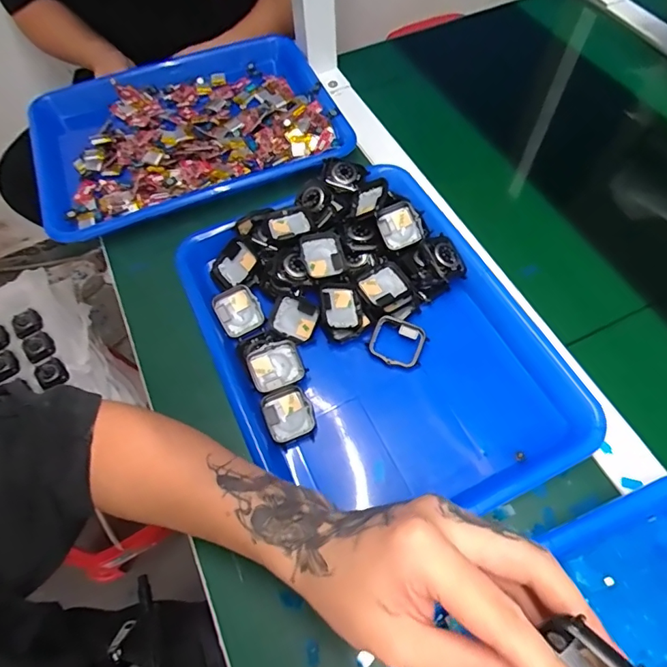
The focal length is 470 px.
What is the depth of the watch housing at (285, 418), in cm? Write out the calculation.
Endpoints: (279, 390), (297, 439)
Physical size ≈ 4.2 cm
Size in pixels = √((297 − 279)² + (439 − 390)²) = 52 px
Distance from the camera = focal length × physical size / size in pixels = 470 × 4.2 / 52 = 38.0 cm
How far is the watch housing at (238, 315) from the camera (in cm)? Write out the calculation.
Endpoints: (227, 290), (249, 333)
Physical size ≈ 4.4 cm
Size in pixels = √((249 − 227)² + (333 − 290)²) = 48 px
Distance from the camera = focal length × physical size / size in pixels = 470 × 4.4 / 48 = 43.1 cm
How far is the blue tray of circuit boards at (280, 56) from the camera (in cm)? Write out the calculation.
Endpoints: (37, 189), (328, 93)
Physical size ≈ 36.6 cm
Size in pixels = √((328 − 37)² + (189 − 93)²) = 306 px
Distance from the camera = focal length × physical size / size in pixels = 470 × 36.6 / 306 = 56.2 cm
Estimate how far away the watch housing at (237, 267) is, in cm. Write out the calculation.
Endpoints: (235, 238), (235, 286)
Physical size ≈ 4.6 cm
Size in pixels = 286 − 238 = 48 px
Distance from the camera = focal length × physical size / size in pixels = 470 × 4.6 / 48 = 45.0 cm
